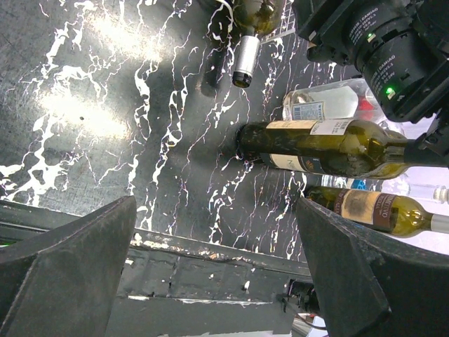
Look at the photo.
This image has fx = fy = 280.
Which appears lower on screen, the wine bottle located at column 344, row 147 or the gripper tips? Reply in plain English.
In the frame, the gripper tips appear lower than the wine bottle located at column 344, row 147.
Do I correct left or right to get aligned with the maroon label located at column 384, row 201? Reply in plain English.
From what I can see, right.
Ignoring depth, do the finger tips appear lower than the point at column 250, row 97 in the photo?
Yes.
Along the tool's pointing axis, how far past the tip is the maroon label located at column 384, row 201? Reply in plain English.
182 mm more.
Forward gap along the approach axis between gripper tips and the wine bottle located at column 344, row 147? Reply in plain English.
It's 147 mm.
